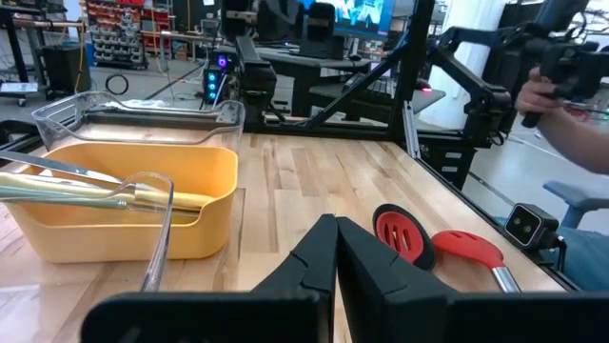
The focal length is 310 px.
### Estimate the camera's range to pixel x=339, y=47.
114.6 centimetres

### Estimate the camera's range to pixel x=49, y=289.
27.9 centimetres

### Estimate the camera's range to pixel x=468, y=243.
36.8 centimetres

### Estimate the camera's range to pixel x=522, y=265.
39.2 centimetres

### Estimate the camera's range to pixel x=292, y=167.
57.0 centimetres

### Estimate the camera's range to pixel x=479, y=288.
32.0 centimetres

